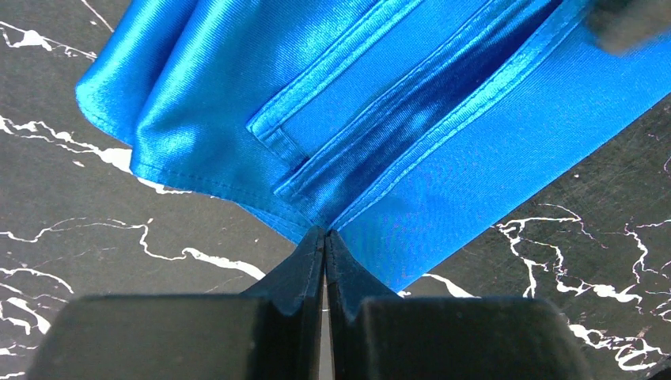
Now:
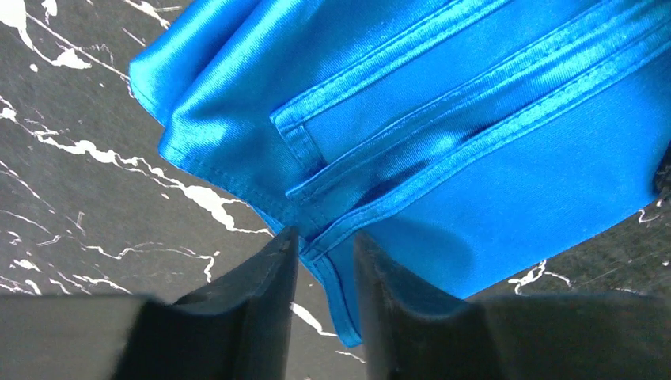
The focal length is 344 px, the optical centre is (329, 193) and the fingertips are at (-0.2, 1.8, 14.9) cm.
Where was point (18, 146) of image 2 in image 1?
out of view
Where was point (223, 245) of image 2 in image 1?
[156, 210]
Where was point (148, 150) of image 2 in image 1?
[47, 112]
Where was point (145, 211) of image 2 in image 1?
[57, 184]
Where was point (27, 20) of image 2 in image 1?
out of view
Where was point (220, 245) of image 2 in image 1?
[152, 210]
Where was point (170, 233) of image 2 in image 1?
[92, 205]
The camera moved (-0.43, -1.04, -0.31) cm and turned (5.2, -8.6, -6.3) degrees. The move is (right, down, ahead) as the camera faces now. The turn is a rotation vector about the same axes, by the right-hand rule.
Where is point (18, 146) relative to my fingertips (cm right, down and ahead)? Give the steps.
Same point in image 1: out of view, so can't triangulate
Depth ≈ 15.9 cm
Right of the camera ≈ -14.6 cm
Down from the camera ≈ -2.2 cm
Offset = (right, down, depth) − fingertips = (-14.6, -2.2, 15.9) − (-0.2, 1.8, 14.9) = (-14.4, -4.0, 1.0) cm
Between the fingers? no
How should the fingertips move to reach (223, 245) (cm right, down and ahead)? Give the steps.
Same point in image 1: (156, 210)
Lens distortion: small
With the camera's turn undone = (156, 210) rotated by (-5.2, 8.6, 6.3) degrees = (213, 224)
Disparity in y = 224 − 245 = -21 px
Pixels from centre = 224 − 193 = 31 px
Depth = (focal length × move down − pixels from centre × move ahead) ÷ disparity = (344 × (-1.04) − 31 × (-0.31)) ÷ (-21) = (-357.76 − (-9.61)) ÷ (-21) = -348.15 ÷ (-21) = 16.6 cm
Right of the camera = (x − centre x) × depth ÷ focal length = (223 − 329) × 16.6 ÷ 344 = -5.1 cm
Down from the camera = (y − centre y) × depth ÷ focal length = (245 − 193) × 16.6 ÷ 344 = 2.5 cm
Offset = (right, down, depth) − fingertips = (-5.1, 2.5, 16.6) − (-0.2, 1.8, 14.9) = (-4.9, 0.7, 1.7) cm
Between the fingers? maybe
